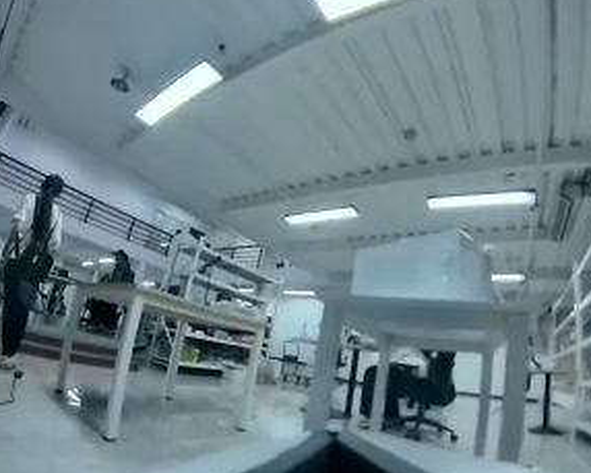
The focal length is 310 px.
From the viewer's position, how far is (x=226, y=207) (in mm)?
4705

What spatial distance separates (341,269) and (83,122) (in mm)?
4135

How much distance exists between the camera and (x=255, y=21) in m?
2.090

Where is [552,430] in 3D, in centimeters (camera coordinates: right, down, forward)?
(261.4, 191.4, 219.1)

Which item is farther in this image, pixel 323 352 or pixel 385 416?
pixel 385 416

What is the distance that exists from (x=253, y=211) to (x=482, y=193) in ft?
9.871

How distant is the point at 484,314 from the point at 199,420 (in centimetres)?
181.1

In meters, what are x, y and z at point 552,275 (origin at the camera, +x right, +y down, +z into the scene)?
(4.295, 0.544, 4.245)

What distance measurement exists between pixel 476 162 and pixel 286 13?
7.149ft

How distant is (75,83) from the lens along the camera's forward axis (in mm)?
2805

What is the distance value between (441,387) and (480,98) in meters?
2.357

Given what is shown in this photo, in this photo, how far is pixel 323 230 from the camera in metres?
5.066

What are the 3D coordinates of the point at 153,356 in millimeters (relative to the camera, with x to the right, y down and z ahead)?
(-1816, 1472, 3614)

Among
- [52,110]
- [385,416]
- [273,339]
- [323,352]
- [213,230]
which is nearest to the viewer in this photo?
[323,352]

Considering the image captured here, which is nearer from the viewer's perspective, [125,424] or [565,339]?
[125,424]

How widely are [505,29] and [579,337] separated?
9.241 ft

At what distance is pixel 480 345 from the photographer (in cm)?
113.3

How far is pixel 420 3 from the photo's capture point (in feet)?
5.117

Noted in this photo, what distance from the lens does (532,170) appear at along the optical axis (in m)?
2.530

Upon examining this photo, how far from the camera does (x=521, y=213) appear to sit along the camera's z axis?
11.460 feet

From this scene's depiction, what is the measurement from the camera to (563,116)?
2072mm

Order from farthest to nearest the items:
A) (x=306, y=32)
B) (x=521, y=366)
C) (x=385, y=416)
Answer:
(x=385, y=416)
(x=306, y=32)
(x=521, y=366)

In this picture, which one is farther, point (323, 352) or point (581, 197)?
point (581, 197)
